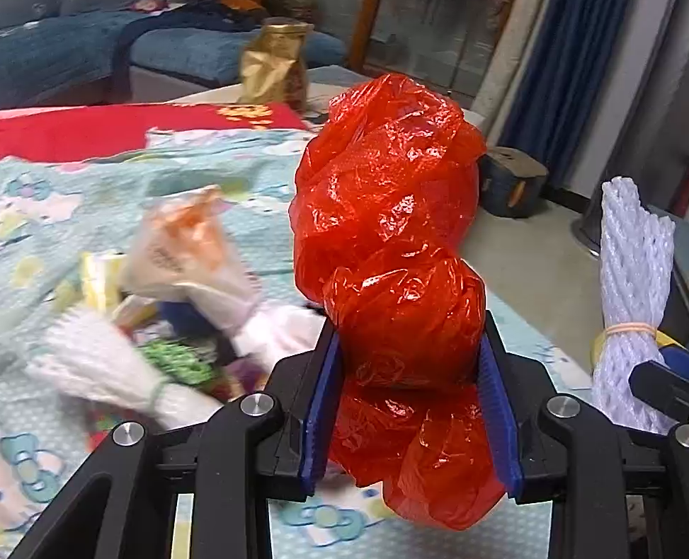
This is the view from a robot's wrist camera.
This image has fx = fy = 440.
For this image, determine the depth of pixel (376, 393). (Unit: centimeters) A rough figure will do.
Answer:
~12 cm
Pick the farther one: pixel (460, 23) or pixel (678, 40).
Answer:
pixel (460, 23)
what is distance of pixel (350, 553) to the camera
(Unit: centimeters) A rough figure will do.
Answer:
~19 cm
How far does the camera sit from pixel (324, 59) (centimeters)? A rough figure will do.
Answer:
~192 cm
How far would I have to move to get from pixel (350, 553) to pixel (376, 393) in a straight line (centimeters)? A rough figure will do.
Answer:
~13 cm
Can you estimate how far pixel (324, 59) is from pixel (89, 37) (centimeters)? A rough figure will do.
Answer:
~121 cm
